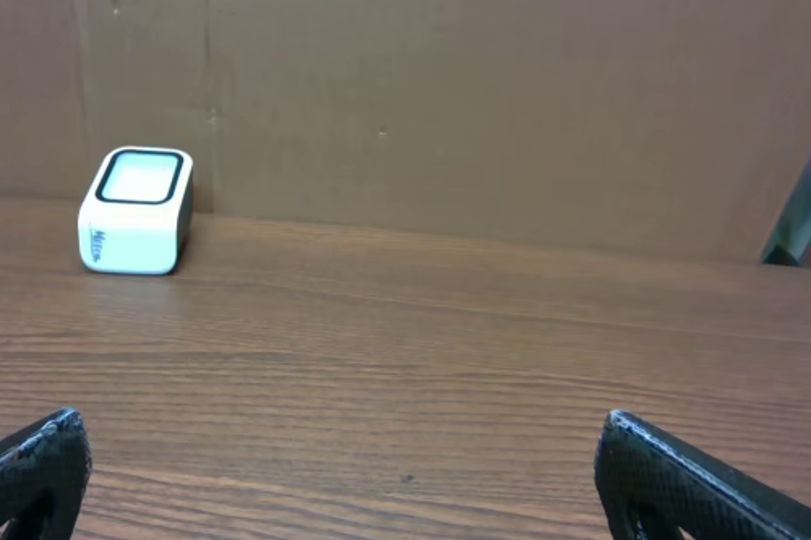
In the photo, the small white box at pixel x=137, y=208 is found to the left of the gripper.
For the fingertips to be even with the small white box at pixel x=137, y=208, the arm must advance 37.6 cm.
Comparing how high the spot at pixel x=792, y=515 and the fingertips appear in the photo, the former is lower.
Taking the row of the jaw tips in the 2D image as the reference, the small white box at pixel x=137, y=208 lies above it.
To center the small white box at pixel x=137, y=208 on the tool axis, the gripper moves 18.7 cm left and 9.6 cm down.
